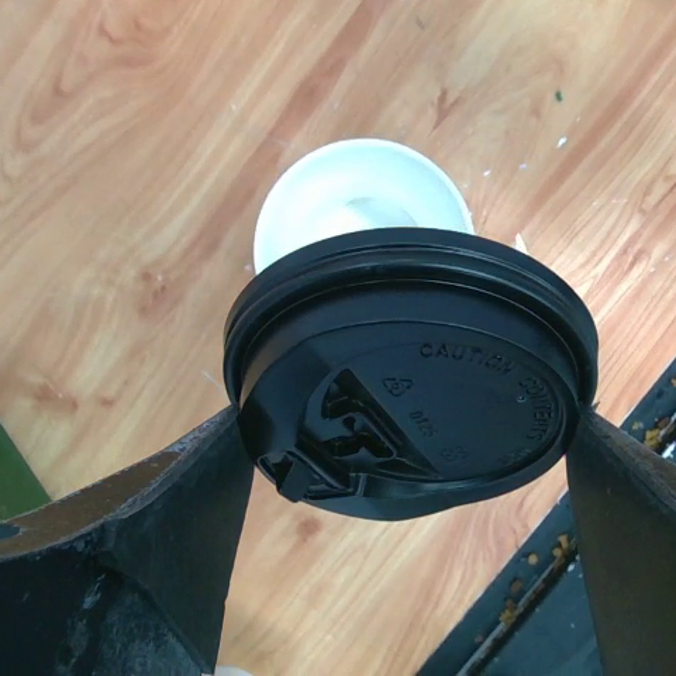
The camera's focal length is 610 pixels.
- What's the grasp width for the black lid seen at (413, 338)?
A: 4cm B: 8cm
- B
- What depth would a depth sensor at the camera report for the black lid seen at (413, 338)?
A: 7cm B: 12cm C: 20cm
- B
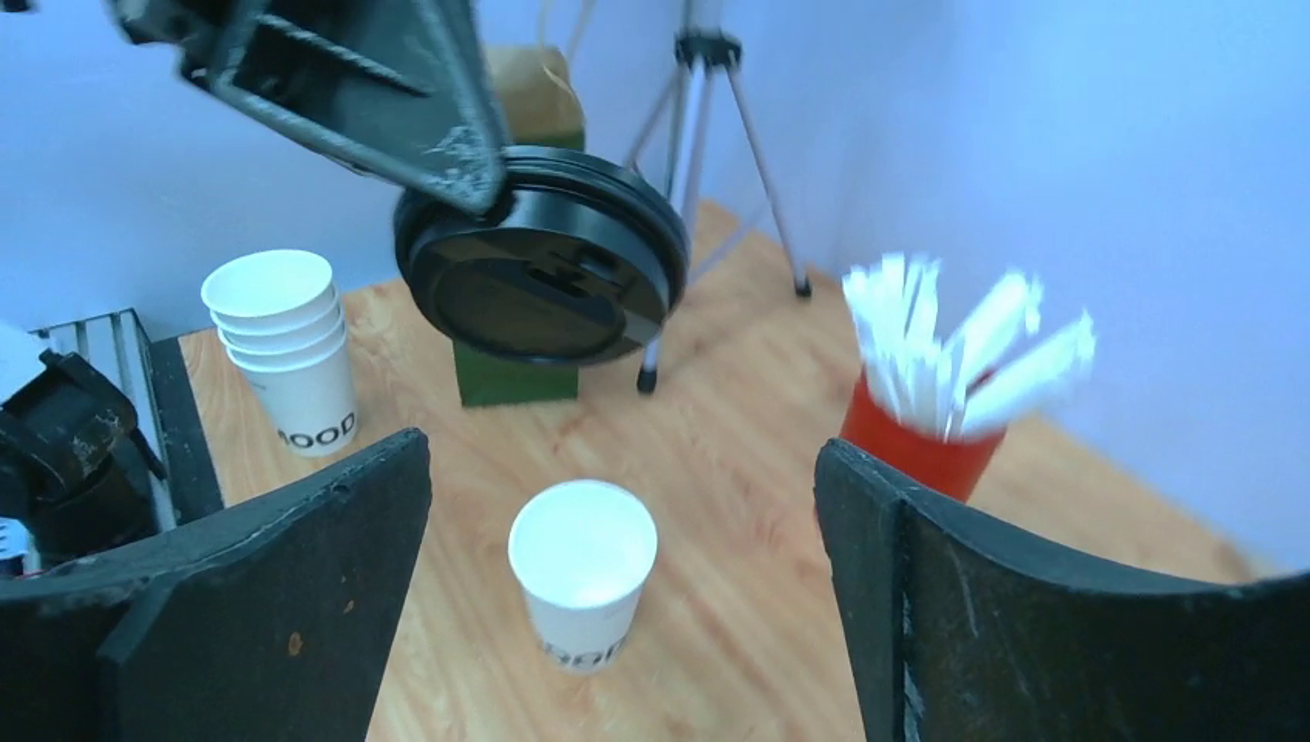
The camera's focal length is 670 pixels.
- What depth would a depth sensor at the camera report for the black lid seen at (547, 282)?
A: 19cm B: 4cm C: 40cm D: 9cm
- A
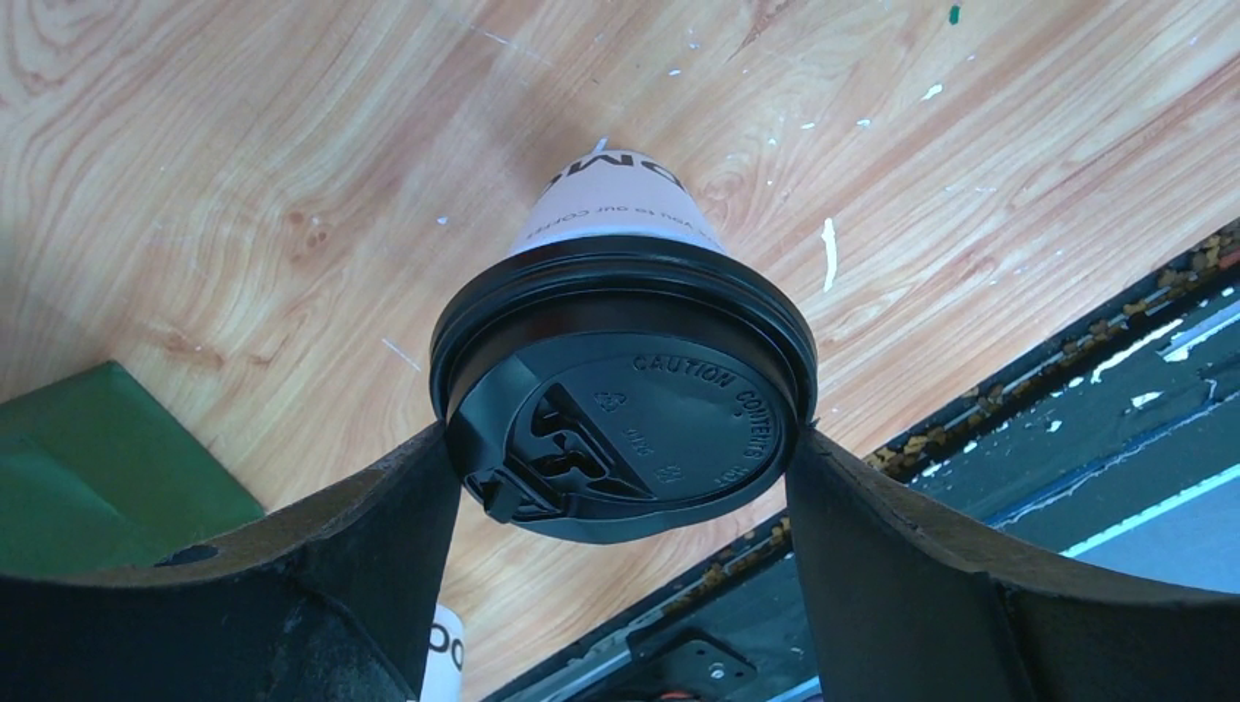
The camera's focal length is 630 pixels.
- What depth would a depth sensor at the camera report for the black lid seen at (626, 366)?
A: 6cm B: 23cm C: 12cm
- C
